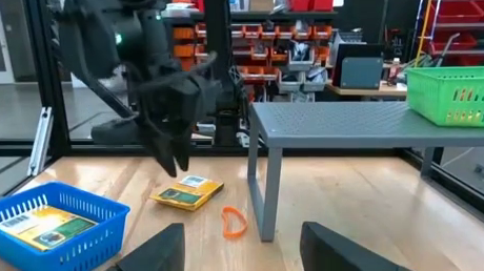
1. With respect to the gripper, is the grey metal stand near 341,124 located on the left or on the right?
right
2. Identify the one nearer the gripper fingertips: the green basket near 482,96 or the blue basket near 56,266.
the blue basket
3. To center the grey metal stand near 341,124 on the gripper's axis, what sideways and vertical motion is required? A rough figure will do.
right by 6 inches; down by 1 inch
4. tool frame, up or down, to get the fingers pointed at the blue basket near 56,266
down
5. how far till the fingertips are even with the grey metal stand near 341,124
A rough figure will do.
12 inches
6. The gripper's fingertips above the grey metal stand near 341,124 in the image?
no
